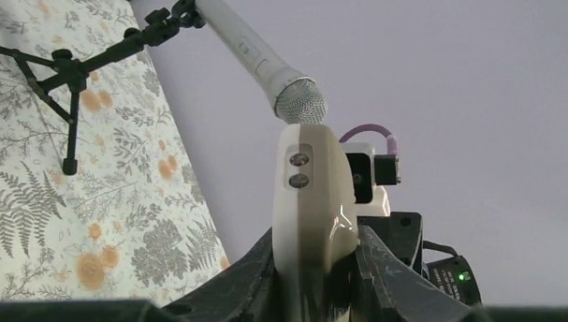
Let me know the depth of pixel 58,83. I need it in mm. Format: JSON
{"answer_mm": 529}
Let me know the depth of pixel 150,145. I need it in mm. Format: JSON
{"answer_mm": 754}
Let me know the depth of pixel 370,259. I need it in mm. Format: JSON
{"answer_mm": 103}
Let me know the depth of pixel 181,81. I need it in mm. Format: JSON
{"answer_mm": 903}
Let me know the depth of pixel 508,213. I need it in mm. Format: JSON
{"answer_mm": 759}
Let me know the depth of pixel 487,255. I need it in mm. Format: JSON
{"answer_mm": 775}
What's the camera depth reading for pixel 548,78 (mm)? Format: JSON
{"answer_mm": 722}
Estimate the real-world distance between pixel 487,255 and pixel 181,81. I need it in mm. Format: JSON
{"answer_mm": 743}
